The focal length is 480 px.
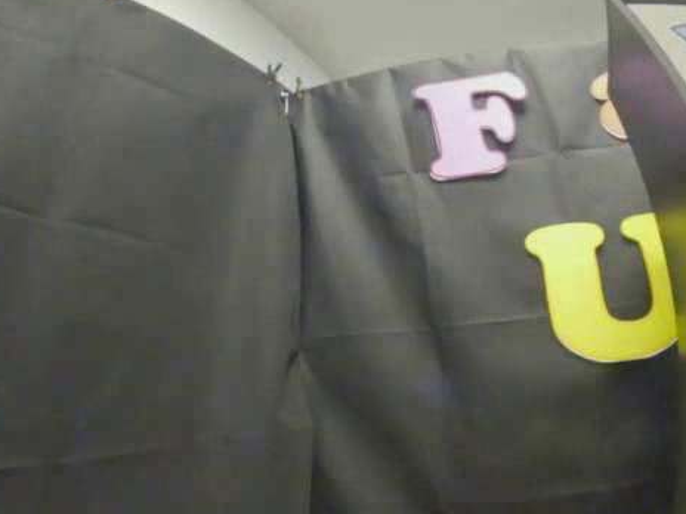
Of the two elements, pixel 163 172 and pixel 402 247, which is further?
pixel 402 247

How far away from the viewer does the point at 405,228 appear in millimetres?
1062

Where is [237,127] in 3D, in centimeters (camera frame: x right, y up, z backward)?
(-24.8, 36.9, -110.8)

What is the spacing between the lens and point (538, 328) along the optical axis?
877mm

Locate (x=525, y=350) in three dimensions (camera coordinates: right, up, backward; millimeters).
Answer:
(367, -197, -873)

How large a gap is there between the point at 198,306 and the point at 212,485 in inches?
14.31

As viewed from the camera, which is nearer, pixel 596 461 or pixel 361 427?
pixel 596 461

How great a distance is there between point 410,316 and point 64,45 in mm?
947

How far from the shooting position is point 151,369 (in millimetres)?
682

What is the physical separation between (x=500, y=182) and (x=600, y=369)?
19.87 inches

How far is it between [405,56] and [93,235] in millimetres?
2426

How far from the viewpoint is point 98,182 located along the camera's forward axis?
2.338 ft

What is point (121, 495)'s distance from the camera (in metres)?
0.55

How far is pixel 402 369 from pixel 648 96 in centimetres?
74.7

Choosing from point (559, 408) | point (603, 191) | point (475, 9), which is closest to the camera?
point (559, 408)

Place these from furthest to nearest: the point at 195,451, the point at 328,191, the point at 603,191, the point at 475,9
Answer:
the point at 475,9 > the point at 328,191 > the point at 603,191 > the point at 195,451

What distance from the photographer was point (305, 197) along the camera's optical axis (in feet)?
3.87

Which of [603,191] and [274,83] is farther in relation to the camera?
[274,83]

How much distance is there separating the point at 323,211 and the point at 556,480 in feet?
2.80

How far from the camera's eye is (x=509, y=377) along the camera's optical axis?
86.8cm

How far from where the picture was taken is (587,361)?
81.6 cm

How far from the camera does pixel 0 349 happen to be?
19.09 inches

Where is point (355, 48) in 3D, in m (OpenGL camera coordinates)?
(0.106, 1.380, -2.492)
